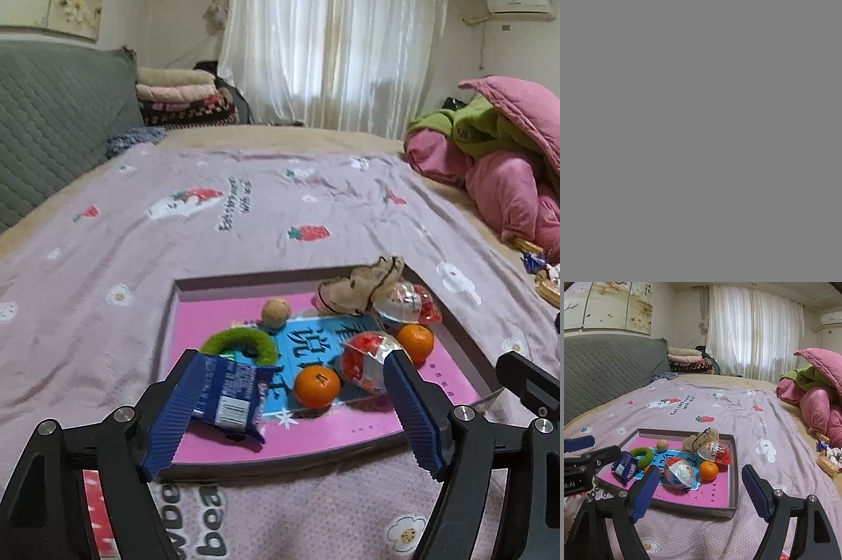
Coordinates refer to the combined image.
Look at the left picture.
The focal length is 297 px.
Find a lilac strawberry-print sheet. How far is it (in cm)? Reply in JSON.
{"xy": [216, 216], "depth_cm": 53.0}
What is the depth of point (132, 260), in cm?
39.1
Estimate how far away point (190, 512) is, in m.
0.150
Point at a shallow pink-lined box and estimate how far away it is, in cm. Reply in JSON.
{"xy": [470, 345], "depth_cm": 26.3}
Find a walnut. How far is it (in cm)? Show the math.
Pixel: (276, 311)
Opposite edges: (272, 329), (279, 297)
Size in pixels = sqrt((279 - 272)**2 + (329 - 297)**2) = 33 px
Physical size ~ 3.5 cm
Distance = focal length * physical size / size in pixels = 297 * 3.5 / 33 = 31.5 cm
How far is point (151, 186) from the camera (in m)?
0.629
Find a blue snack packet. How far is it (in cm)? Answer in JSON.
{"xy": [230, 395], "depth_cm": 20.4}
